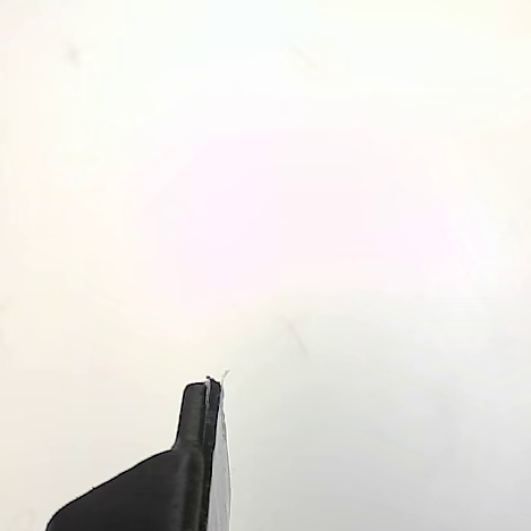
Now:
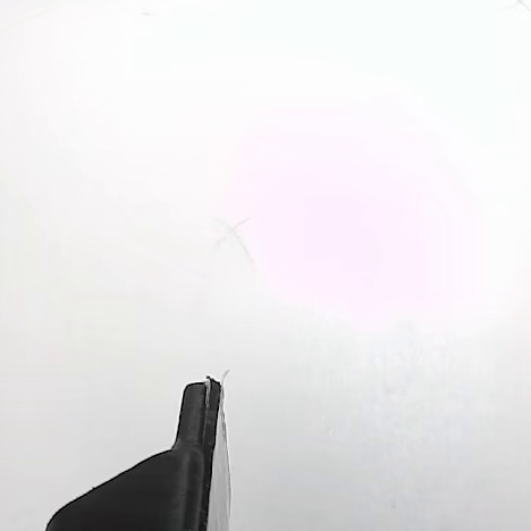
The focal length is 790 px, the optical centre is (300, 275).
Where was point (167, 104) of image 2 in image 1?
[246, 202]
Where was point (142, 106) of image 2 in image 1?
[222, 203]
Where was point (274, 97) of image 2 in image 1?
[348, 197]
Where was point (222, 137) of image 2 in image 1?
[299, 238]
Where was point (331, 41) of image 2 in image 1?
[405, 137]
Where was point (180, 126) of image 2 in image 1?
[259, 225]
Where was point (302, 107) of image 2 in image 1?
[375, 208]
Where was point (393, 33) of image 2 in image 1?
[464, 128]
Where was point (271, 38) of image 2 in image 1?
[347, 133]
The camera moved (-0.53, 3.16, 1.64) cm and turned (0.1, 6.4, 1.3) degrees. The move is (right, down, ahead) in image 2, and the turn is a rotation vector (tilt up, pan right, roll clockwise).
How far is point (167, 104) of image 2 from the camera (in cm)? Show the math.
In image 1: (246, 202)
Lens distortion: too large to triangulate
Estimated depth ≈ 24.6 cm
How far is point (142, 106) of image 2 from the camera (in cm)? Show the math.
In image 1: (222, 203)
Lens distortion: too large to triangulate
Estimated depth ≈ 24.5 cm
